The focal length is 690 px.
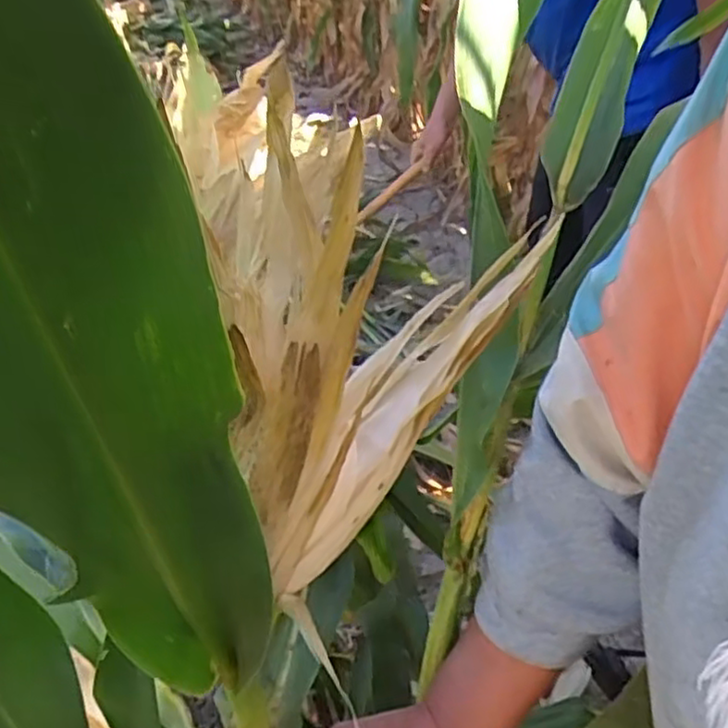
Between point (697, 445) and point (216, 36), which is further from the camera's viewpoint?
point (216, 36)

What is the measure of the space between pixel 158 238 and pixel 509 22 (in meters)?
0.314

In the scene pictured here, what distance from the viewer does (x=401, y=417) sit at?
0.326 meters

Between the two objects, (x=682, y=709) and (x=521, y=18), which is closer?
(x=682, y=709)

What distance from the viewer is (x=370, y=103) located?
2.326 m

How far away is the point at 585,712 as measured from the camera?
20.79 inches

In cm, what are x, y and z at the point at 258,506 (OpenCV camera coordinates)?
(-4.3, 5.8, 28.1)

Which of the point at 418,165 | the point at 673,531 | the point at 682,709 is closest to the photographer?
the point at 682,709

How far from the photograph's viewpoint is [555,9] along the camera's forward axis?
430 mm

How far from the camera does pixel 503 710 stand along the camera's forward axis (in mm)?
380

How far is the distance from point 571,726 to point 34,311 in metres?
0.526

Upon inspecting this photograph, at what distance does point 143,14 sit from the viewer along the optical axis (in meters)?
2.147

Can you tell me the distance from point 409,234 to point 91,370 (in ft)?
6.969

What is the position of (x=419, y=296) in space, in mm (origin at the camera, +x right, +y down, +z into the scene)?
(164, -199, 2032)

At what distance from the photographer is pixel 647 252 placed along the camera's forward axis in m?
0.275

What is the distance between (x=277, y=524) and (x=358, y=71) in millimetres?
2189

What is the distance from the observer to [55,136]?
13.2 cm

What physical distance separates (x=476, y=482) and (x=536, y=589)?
0.227ft

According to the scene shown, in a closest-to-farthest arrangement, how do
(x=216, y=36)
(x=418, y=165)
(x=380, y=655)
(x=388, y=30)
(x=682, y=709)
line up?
(x=682, y=709) → (x=380, y=655) → (x=418, y=165) → (x=388, y=30) → (x=216, y=36)

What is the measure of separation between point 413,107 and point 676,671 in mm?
2300

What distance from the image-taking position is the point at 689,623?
23.6cm

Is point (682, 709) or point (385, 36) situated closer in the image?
point (682, 709)

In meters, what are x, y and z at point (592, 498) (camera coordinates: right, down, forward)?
(0.116, 0.068, 0.345)
